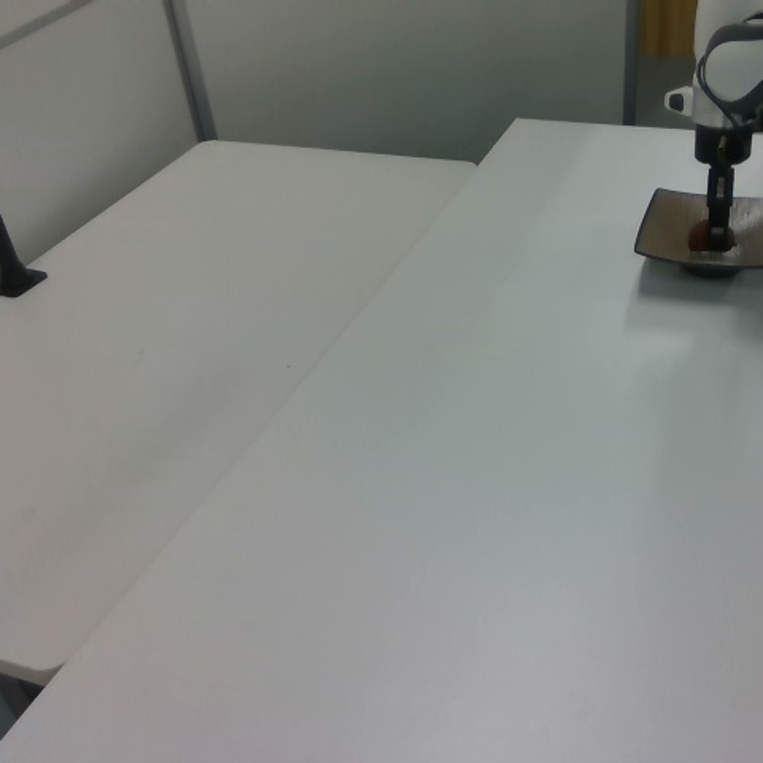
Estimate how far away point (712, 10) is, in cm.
120.0
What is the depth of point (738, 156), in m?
1.297
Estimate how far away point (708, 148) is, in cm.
129.9
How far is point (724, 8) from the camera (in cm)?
119.1
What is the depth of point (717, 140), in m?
1.287
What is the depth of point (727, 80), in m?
1.121
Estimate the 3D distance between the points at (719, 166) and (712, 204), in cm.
5.1
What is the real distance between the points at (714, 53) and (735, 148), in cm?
19.2
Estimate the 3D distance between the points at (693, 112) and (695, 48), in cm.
8.3
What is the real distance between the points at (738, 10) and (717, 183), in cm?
22.7
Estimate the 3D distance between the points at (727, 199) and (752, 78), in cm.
21.9
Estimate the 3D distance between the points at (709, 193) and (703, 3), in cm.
25.3
